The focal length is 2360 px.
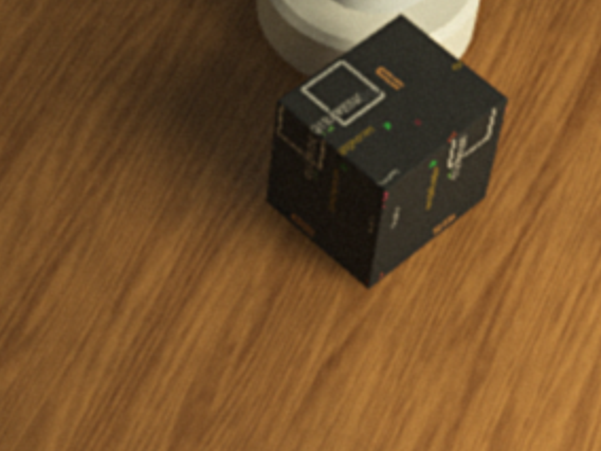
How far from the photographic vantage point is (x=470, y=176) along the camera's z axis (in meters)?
1.064

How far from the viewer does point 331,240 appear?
105.9 centimetres

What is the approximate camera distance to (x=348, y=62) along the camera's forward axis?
104.1 cm

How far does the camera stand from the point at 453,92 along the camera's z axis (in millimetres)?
1035

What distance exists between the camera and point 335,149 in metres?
1.012

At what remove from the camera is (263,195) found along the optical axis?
1087 mm

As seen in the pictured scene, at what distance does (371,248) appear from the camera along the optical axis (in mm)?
1036

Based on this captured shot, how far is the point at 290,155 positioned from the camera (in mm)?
1043

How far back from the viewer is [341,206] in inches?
40.74
